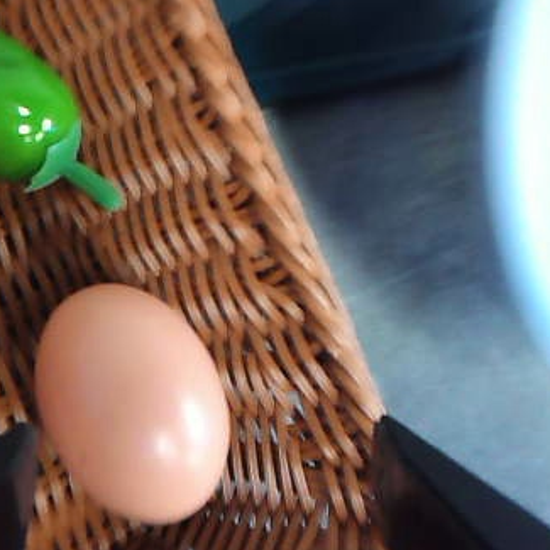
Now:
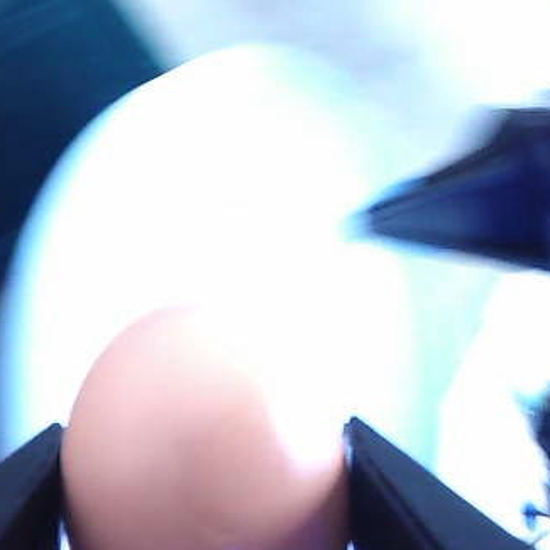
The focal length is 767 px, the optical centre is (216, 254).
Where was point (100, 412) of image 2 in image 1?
moved
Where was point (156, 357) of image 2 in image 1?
moved
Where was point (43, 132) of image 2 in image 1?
out of view
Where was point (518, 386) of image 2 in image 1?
out of view
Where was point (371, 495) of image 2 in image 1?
on the gripper
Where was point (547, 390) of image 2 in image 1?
out of view
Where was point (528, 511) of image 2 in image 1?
out of view
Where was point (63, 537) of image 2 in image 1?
on the gripper
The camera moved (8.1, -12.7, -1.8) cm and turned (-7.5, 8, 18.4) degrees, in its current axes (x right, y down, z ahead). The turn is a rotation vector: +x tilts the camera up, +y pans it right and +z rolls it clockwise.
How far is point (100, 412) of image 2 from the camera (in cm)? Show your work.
Match in image 1: it moved, so can't triangulate
Depth by eye ≈ 10.1 cm
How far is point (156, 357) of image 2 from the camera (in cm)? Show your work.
Match in image 1: it moved, so can't triangulate
Depth by eye ≈ 10.2 cm
